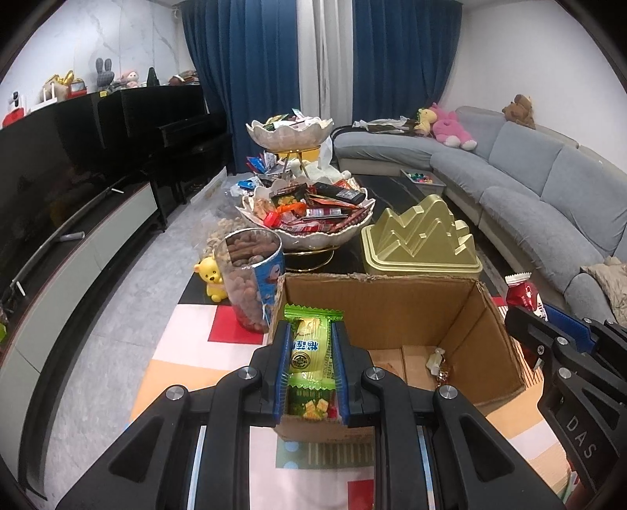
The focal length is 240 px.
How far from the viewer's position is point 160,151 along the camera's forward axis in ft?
4.067

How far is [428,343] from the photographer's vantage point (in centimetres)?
31.7

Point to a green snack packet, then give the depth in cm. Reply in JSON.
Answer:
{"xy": [310, 353], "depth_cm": 10.9}

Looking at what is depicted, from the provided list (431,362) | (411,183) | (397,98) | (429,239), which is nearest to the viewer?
(431,362)

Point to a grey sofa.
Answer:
(549, 204)

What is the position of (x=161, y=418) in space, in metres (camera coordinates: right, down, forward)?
(-0.046, 0.047, 0.053)

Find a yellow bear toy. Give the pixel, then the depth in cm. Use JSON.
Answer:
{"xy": [212, 279], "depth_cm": 40.1}

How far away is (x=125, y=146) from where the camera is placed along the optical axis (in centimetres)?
113.1

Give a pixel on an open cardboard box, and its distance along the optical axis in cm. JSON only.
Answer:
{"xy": [392, 298], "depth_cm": 25.9}

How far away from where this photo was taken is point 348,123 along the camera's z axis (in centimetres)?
217.5

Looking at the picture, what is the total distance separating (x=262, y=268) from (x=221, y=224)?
210 millimetres

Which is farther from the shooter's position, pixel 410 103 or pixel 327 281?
pixel 410 103

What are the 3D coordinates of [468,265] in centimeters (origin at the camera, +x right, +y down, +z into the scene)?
(25.1, -0.1, 32.7)

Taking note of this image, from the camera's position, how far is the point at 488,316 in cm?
20.9

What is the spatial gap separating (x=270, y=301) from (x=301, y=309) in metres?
0.218

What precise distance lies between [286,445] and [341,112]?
2615mm

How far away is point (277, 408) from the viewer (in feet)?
0.224

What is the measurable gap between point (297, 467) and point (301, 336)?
228 mm

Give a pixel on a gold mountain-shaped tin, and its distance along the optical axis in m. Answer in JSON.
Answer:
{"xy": [419, 239], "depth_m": 0.328}

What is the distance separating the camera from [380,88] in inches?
75.10

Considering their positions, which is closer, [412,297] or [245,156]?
[412,297]

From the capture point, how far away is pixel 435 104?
1875mm
